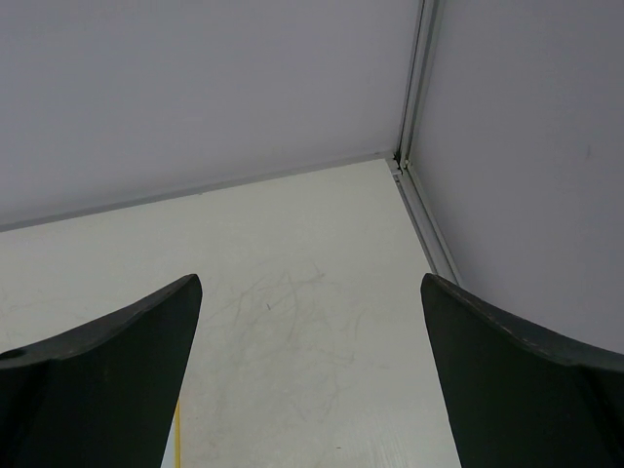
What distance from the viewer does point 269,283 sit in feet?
2.26

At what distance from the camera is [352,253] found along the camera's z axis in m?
0.71

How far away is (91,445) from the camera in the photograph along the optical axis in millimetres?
79

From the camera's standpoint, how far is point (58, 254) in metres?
0.76

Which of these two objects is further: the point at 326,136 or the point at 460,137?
the point at 326,136

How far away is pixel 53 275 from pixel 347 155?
643mm

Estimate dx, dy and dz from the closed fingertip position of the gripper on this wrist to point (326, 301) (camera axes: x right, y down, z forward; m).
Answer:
(0.024, 0.091, 0.511)

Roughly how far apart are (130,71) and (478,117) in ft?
1.76

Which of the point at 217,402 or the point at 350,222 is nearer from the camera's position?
the point at 217,402

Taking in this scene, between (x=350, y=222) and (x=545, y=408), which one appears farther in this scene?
(x=350, y=222)

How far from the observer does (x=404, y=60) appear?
2.219ft

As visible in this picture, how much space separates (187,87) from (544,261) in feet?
1.95

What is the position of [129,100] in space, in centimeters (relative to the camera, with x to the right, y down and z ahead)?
(-31.0, -23.3, 63.6)

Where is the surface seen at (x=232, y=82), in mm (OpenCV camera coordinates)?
(-138, -268, 647)

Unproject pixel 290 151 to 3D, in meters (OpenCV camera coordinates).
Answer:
(-0.048, -0.184, 0.798)

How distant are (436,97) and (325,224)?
303mm

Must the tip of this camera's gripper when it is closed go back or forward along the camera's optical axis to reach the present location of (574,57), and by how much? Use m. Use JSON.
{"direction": "forward", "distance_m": 0.204}

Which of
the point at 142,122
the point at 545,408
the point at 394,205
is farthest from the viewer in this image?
the point at 394,205

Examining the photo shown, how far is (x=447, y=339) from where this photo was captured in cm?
12.3

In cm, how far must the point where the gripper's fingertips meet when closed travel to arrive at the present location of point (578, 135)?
35.9

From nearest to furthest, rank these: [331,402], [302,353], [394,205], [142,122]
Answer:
[331,402] → [302,353] → [142,122] → [394,205]

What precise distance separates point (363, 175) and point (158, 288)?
18.49 inches

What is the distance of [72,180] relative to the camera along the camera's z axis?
74.1 centimetres

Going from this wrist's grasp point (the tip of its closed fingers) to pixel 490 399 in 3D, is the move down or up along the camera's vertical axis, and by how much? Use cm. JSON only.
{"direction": "down", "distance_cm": 2.2}

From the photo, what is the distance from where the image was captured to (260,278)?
0.70 meters

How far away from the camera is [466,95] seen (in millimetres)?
554

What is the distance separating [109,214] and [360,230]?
531 millimetres
